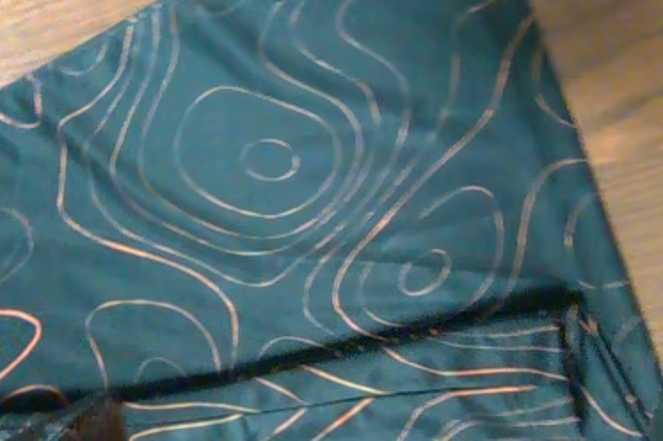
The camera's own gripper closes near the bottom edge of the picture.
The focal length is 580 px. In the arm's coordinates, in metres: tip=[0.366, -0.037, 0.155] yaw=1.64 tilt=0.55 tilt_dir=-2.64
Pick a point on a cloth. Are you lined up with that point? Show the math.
Cloth: at (253, 226)
Spot straight below the gripper: (479, 329)
Offset right in the picture ≈ -0.111 m
Offset up in the picture ≈ 0.047 m
Picture right, in the arm's axes = (cos(yaw), sin(yaw)) = (cos(1.64), sin(1.64)) = (-0.069, 0.998)
Picture up, in the arm's axes = (-sin(yaw), cos(yaw)) = (-0.998, -0.069)
Move = offset right × picture right + offset up × picture up = -0.111 × (-0.069, 0.998) + 0.047 × (-0.998, -0.069) = (-0.039, -0.114) m
Goal = tip + move = (0.366, -0.037) + (-0.039, -0.114) = (0.327, -0.151) m
Distance to move = √((-0.039)² + (-0.114)²) = 0.120 m
Lined up (within 0.02 m)? 0.120 ≥ 0.02, so no
